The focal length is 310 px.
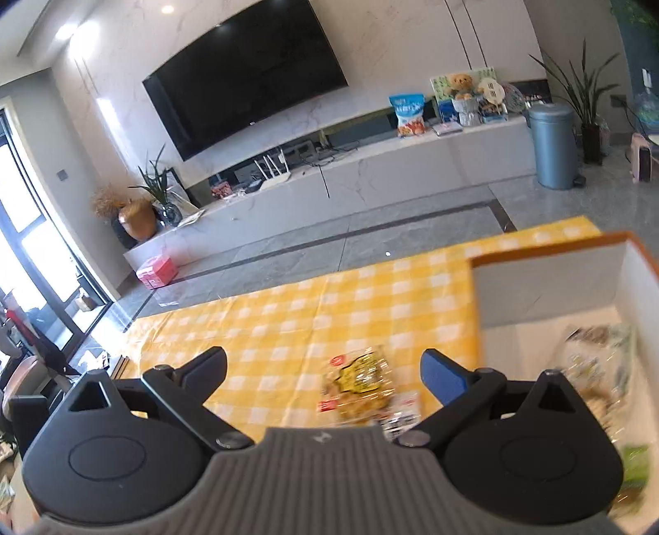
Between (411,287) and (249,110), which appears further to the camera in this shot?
(249,110)

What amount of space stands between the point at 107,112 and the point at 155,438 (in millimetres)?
2791

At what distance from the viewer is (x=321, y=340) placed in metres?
0.484

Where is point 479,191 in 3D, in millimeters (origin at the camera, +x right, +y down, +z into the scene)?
(783, -439, 1400)

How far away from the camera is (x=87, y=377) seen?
0.068 meters

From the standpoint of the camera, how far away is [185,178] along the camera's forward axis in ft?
6.708

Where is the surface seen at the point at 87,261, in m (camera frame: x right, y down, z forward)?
(-2.220, -0.151, 2.235)

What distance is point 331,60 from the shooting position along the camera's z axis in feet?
4.355

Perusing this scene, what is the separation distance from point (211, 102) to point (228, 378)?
1714 mm

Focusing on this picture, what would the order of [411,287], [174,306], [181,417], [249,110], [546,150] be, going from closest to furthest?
[181,417], [411,287], [546,150], [249,110], [174,306]

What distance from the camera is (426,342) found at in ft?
1.309

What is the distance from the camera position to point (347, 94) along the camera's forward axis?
151.6 cm

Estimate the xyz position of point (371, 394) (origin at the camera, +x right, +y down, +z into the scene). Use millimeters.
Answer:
(51, 133, 331)

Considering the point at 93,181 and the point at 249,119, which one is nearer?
the point at 249,119

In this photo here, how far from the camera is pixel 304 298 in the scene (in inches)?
23.14

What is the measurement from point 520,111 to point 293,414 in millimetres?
1770

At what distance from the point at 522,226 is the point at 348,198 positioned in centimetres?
92.8

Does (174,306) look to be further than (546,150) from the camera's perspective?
Yes

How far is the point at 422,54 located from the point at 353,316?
1564 millimetres

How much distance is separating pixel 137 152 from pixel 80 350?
1.795m

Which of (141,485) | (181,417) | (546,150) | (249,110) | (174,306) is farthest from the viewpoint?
(174,306)

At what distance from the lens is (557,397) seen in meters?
0.066

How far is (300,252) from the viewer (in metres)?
1.620
